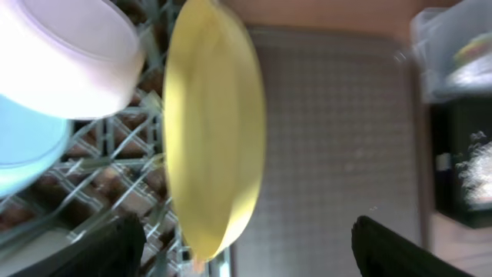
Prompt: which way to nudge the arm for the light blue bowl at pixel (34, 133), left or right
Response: Left.

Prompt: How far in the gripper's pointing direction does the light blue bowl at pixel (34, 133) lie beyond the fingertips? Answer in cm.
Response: 9.9 cm.

